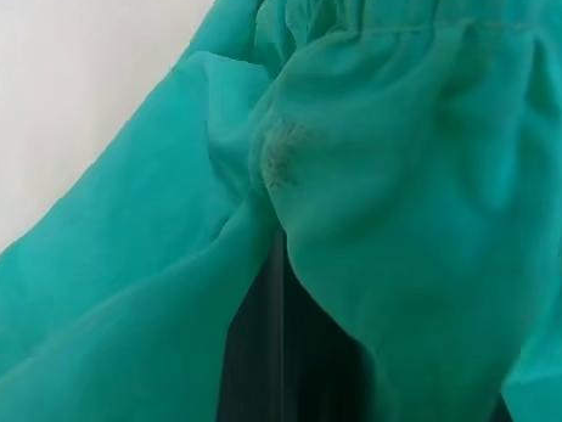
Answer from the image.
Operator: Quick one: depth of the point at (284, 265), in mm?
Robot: 68 mm
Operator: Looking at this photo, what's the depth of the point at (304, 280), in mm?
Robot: 64 mm
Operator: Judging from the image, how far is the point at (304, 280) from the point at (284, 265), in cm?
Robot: 0.5 cm
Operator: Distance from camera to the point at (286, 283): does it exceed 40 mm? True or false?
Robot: true
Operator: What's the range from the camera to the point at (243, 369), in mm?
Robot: 64 mm
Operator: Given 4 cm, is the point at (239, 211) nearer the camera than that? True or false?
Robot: false
